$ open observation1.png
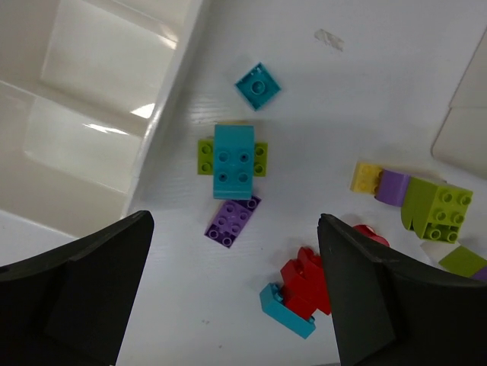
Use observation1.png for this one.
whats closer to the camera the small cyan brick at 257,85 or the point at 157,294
For the small cyan brick at 257,85 versus the point at 157,294, closer to the camera is the small cyan brick at 257,85.
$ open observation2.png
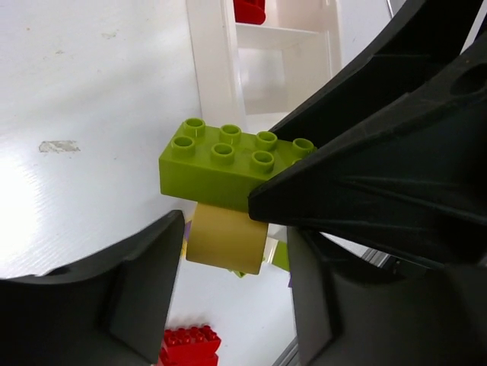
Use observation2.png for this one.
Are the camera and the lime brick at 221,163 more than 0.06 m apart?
Yes
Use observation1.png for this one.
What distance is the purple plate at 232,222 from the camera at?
Looking through the camera, the purple plate at 232,222 is about 0.308 m away.
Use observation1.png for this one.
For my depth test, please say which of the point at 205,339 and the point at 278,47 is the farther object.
In terms of distance to the camera, between the point at 205,339 and the point at 278,47 the larger belongs to the point at 205,339.
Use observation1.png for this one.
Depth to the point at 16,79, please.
The depth at the point at 16,79 is 0.251 m.
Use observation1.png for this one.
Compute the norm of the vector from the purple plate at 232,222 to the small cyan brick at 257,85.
The Euclidean distance from the purple plate at 232,222 to the small cyan brick at 257,85 measures 0.136 m.
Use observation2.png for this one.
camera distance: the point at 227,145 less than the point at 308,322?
No
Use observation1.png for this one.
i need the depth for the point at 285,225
The point at 285,225 is at a depth of 0.332 m.
